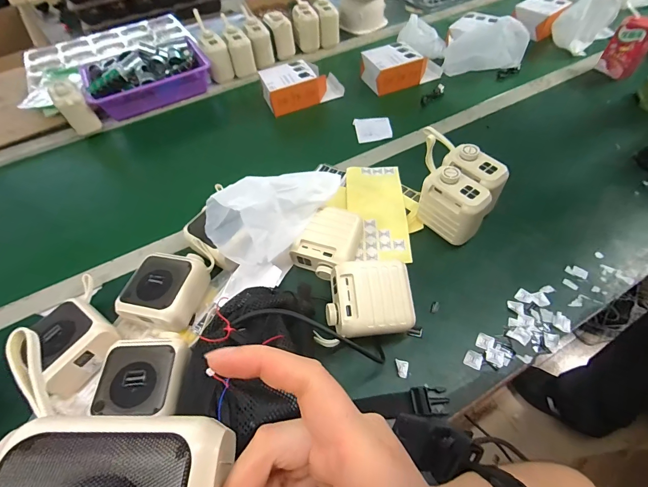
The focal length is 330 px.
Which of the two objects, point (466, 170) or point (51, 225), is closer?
point (466, 170)

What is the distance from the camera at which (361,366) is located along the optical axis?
0.42m

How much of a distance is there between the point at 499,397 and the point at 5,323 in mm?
1224

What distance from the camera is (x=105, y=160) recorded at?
31.20 inches

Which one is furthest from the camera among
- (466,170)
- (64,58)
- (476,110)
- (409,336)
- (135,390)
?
(64,58)

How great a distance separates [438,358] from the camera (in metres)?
0.41

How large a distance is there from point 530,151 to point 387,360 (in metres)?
0.47

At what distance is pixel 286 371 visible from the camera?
0.13 m

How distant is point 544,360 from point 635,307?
0.33 m

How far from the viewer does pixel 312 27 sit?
85.6 cm

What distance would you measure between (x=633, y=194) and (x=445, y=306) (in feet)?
1.27

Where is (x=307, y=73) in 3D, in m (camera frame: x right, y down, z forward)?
(-0.037, -0.378, 0.725)

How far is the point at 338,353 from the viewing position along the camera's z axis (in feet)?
1.40

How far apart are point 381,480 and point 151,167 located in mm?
925

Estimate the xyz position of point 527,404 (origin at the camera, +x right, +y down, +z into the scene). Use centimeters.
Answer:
(62.6, 49.4, 102.1)

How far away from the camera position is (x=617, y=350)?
0.85 metres

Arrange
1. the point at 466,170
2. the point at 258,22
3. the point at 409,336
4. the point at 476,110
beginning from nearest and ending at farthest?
the point at 409,336 → the point at 466,170 → the point at 476,110 → the point at 258,22

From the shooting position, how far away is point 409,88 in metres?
0.79

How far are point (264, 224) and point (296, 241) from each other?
0.07 meters

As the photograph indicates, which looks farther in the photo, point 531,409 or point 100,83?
point 531,409

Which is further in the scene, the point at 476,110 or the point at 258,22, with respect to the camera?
the point at 258,22

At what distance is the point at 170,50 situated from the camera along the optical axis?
79.0cm

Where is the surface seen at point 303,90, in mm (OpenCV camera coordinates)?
(-45, -336, 716)
